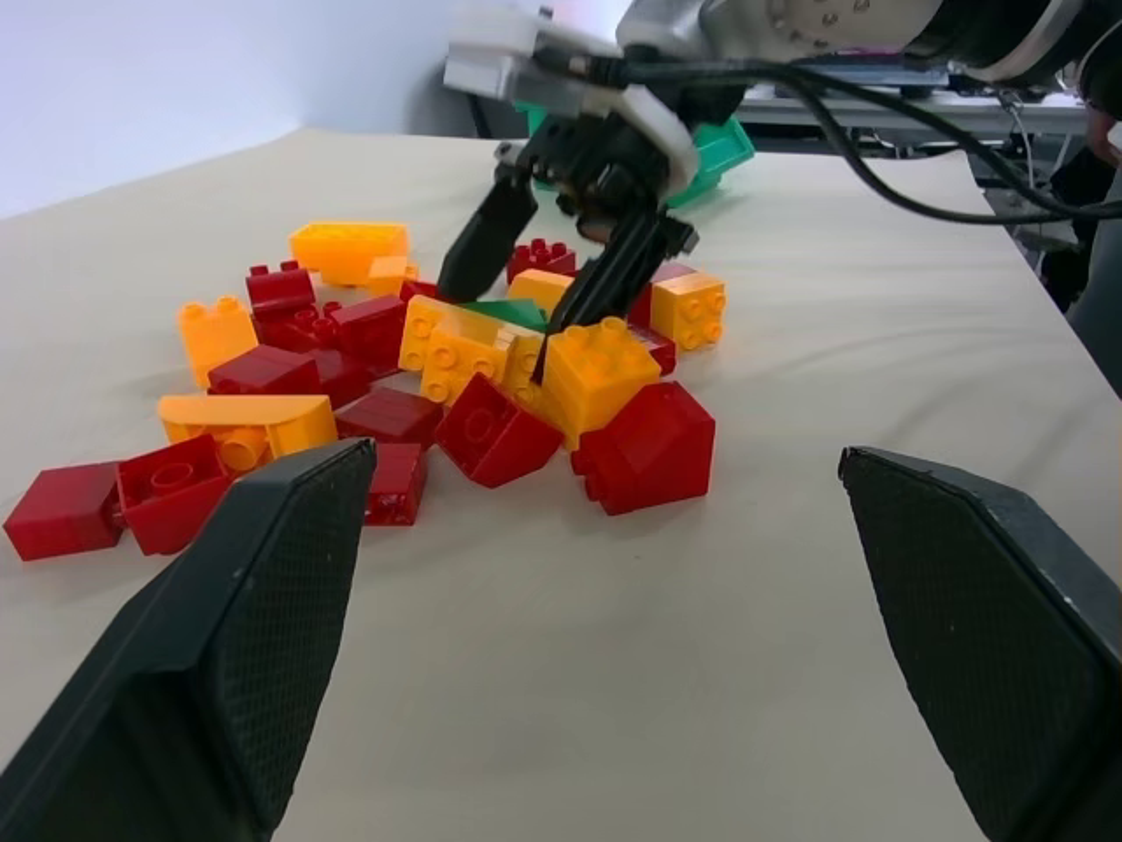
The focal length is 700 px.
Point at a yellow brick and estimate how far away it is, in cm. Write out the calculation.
Location: (688, 306)
Opposite edges: (688, 276), (688, 349)
Apparent span = 349 - 276 = 73 px
Real span: about 3.6 cm
Depth = focal length * real span / apparent span = 700 * 3.6 / 73 = 34.5 cm
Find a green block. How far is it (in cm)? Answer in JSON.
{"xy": [726, 148], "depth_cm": 52.5}
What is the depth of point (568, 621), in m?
0.206
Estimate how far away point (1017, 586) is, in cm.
6.7
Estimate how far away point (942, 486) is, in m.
0.078
